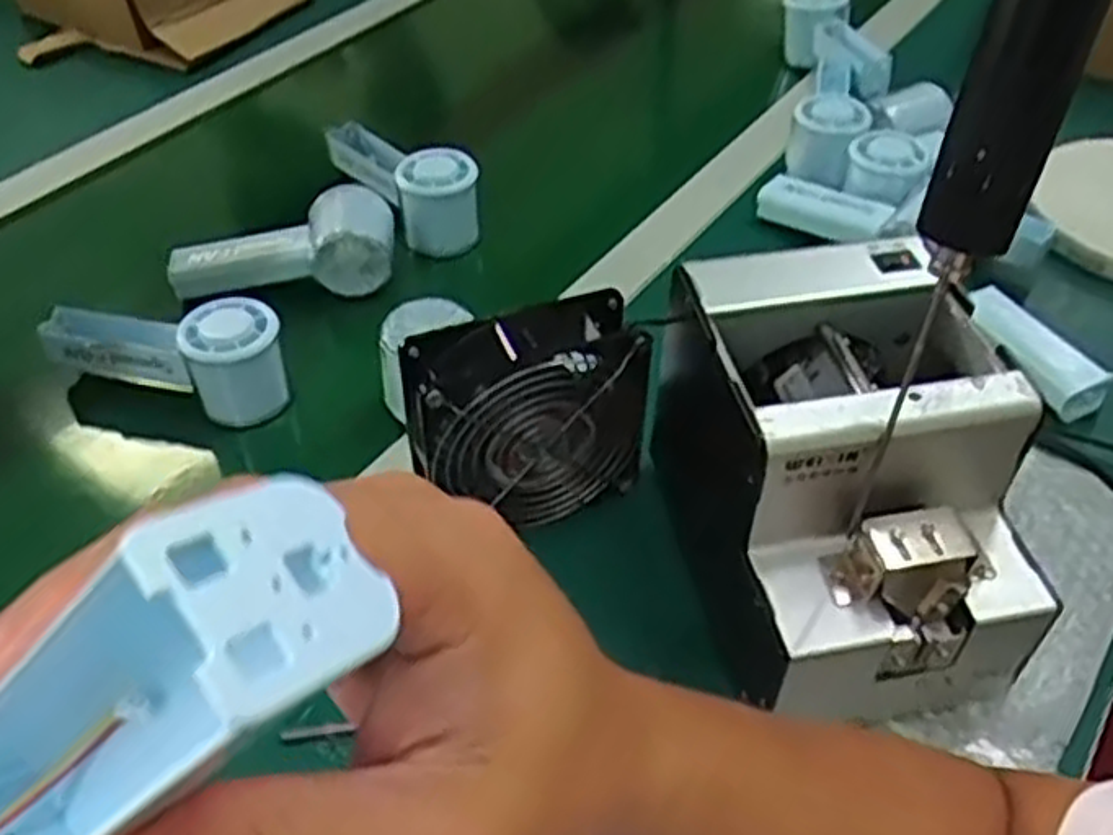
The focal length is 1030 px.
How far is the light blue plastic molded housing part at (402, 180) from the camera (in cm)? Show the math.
Opposite edges: (329, 157), (477, 196)
Actual span ≈ 11.6 cm
Apparent span = sqrt((477 - 329)^2 + (196 - 157)^2) = 153 px
Depth = focal length * actual span / apparent span = 1030 * 11.6 / 153 = 78.1 cm
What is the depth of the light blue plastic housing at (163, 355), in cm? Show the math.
Opposite edges: (45, 354), (280, 341)
Actual span ≈ 14.3 cm
Apparent span = sqrt((280 - 45)^2 + (354 - 341)^2) = 235 px
Depth = focal length * actual span / apparent span = 1030 * 14.3 / 235 = 62.7 cm
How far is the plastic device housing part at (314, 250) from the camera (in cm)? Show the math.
Opposite edges: (170, 252), (393, 248)
Actual span ≈ 15.7 cm
Apparent span = sqrt((393 - 170)^2 + (252 - 248)^2) = 223 px
Depth = focal length * actual span / apparent span = 1030 * 15.7 / 223 = 72.5 cm
